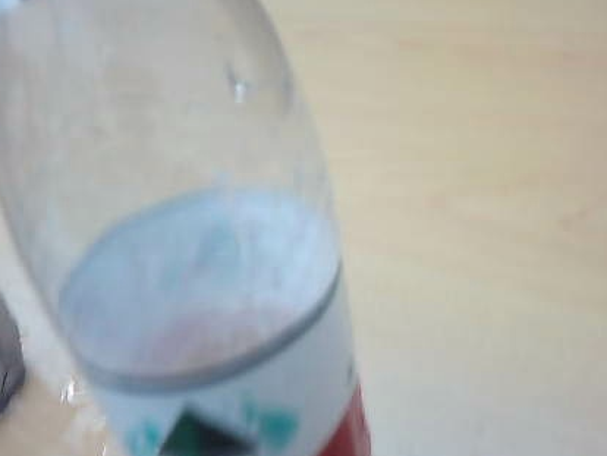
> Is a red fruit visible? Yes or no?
no
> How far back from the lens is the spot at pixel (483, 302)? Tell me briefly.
309 mm or so.
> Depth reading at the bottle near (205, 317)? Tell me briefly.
Maybe 126 mm.
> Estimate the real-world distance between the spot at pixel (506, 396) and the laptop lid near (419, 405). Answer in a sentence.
I can't see the laptop lid here.
